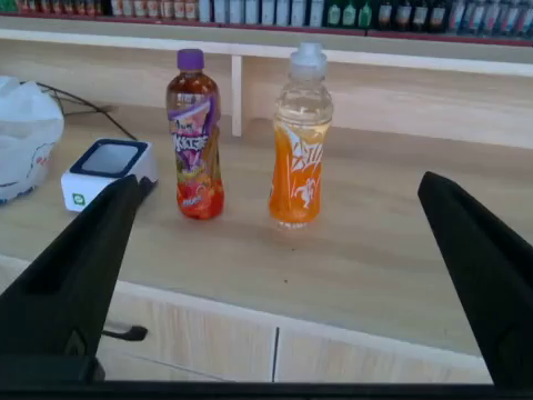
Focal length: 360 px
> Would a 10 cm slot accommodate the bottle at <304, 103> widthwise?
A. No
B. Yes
B. Yes
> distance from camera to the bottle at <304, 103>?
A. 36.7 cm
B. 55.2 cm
A. 36.7 cm
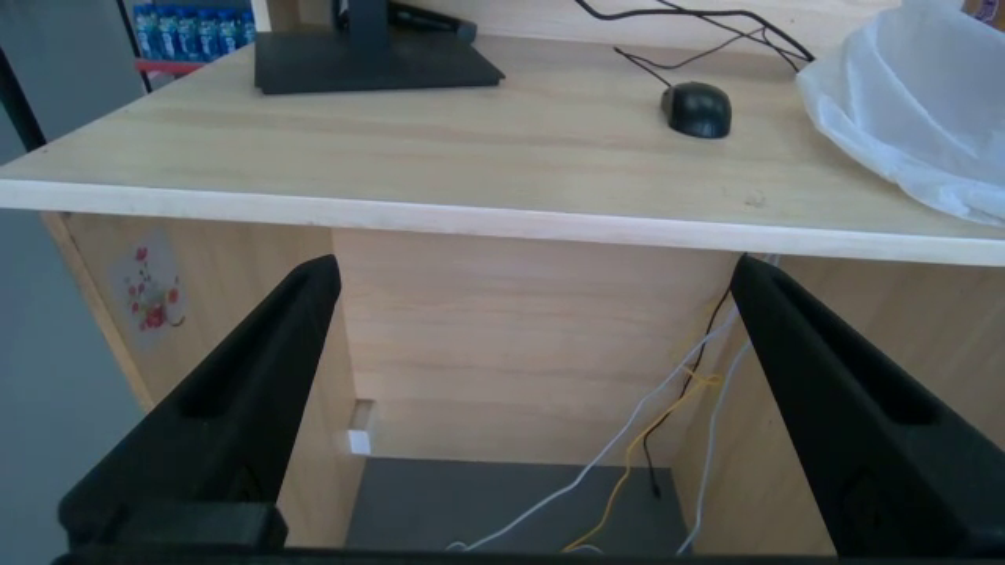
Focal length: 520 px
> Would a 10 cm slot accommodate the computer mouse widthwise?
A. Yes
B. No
A. Yes
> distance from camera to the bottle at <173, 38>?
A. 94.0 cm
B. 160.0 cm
B. 160.0 cm
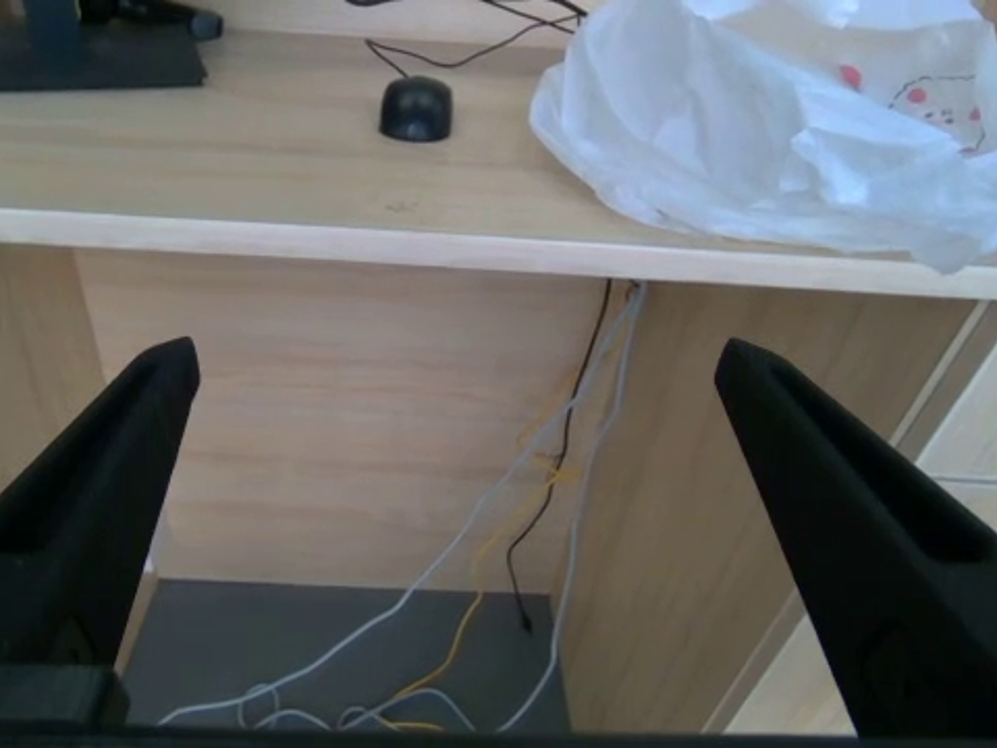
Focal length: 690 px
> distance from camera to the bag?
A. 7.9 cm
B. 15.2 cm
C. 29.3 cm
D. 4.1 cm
C. 29.3 cm
